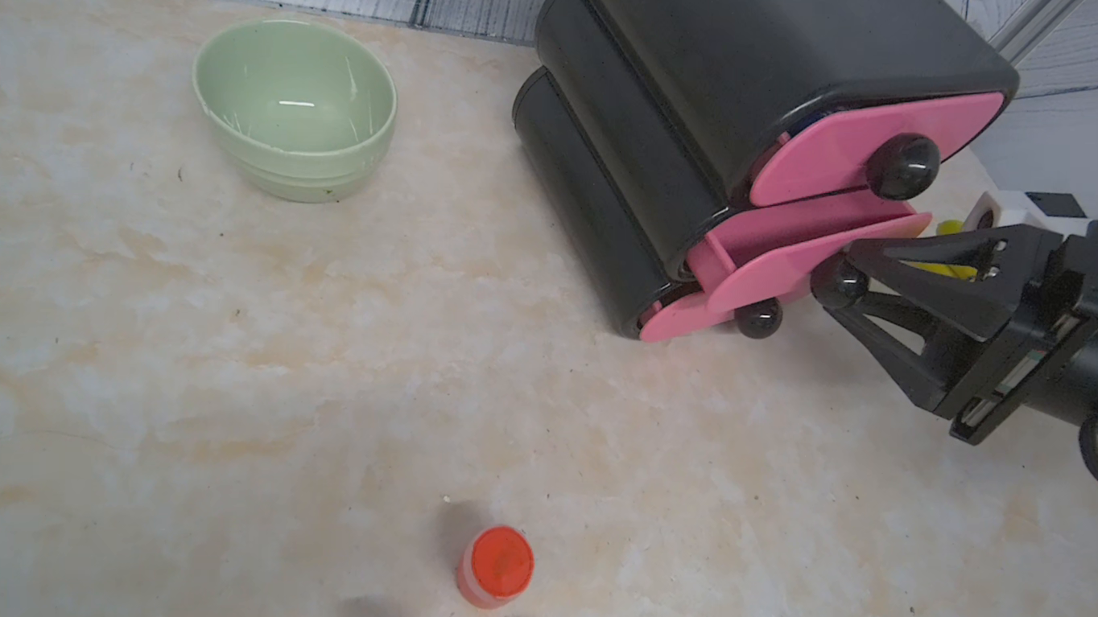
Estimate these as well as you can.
- How far into the scene is the orange can @ <496, 567>, counting from the camera, in m? No need to be exact. Format: JSON
- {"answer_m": 0.25}
- Ignore everything else; how wide is the orange can @ <496, 567>, in m? No need to be exact. Format: JSON
- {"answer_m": 0.04}
